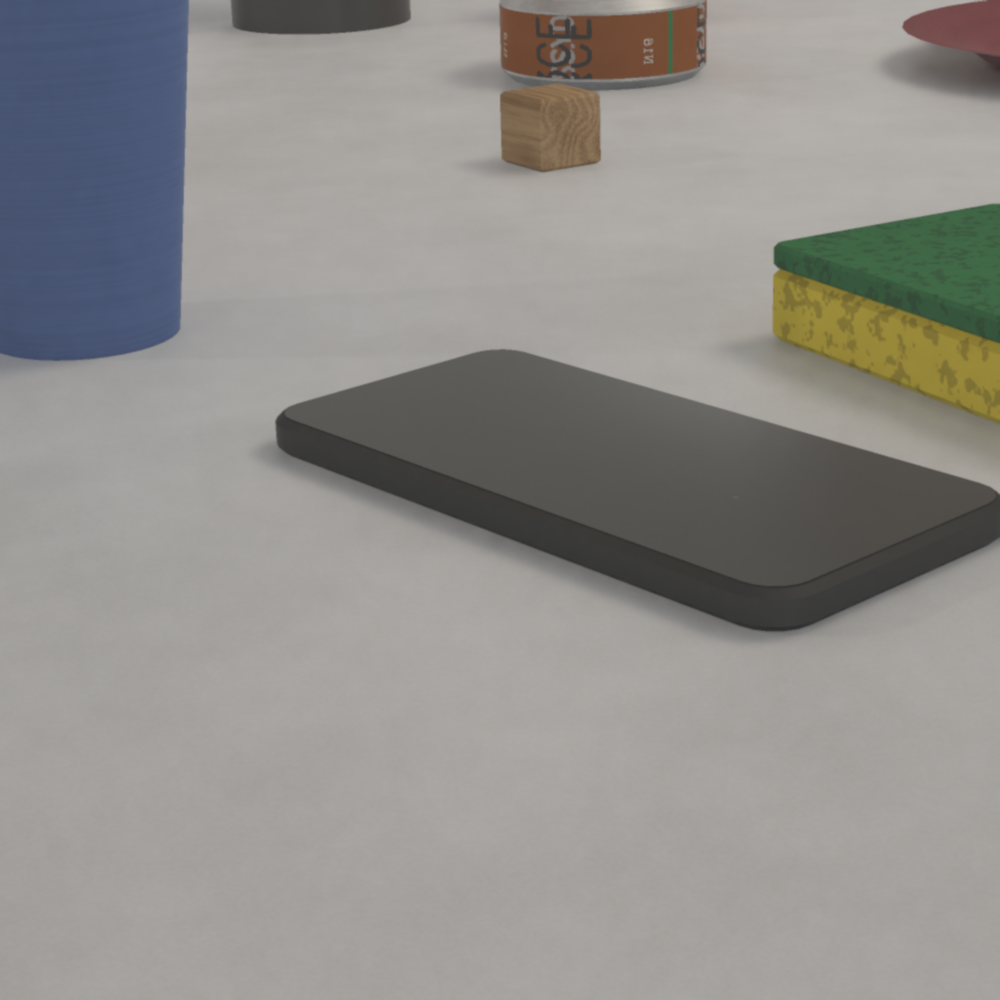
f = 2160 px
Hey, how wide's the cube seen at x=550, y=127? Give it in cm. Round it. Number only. 3
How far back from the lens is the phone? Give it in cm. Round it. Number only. 41
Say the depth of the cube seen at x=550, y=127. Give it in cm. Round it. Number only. 72
